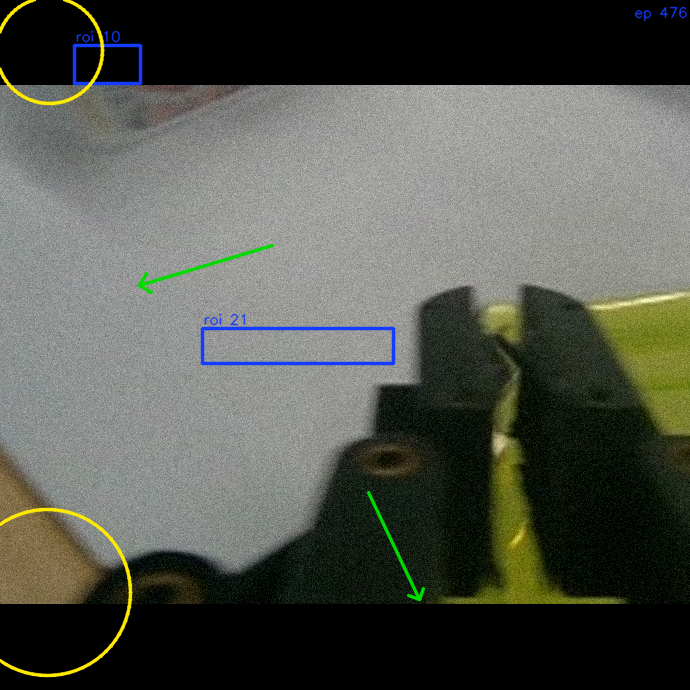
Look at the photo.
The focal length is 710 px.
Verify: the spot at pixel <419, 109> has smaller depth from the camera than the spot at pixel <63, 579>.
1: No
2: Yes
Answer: 1
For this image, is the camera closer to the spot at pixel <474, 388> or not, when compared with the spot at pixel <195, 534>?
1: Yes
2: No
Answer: 1
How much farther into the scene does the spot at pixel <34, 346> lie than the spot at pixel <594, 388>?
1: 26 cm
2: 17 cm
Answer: 2
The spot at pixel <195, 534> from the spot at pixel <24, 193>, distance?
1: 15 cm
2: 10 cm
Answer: 1
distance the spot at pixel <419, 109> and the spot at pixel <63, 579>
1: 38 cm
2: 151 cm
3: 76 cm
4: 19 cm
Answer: 4
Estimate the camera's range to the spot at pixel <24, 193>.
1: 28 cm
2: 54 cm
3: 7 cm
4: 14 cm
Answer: 1
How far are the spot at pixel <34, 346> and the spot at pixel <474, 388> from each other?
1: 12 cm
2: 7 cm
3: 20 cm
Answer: 3
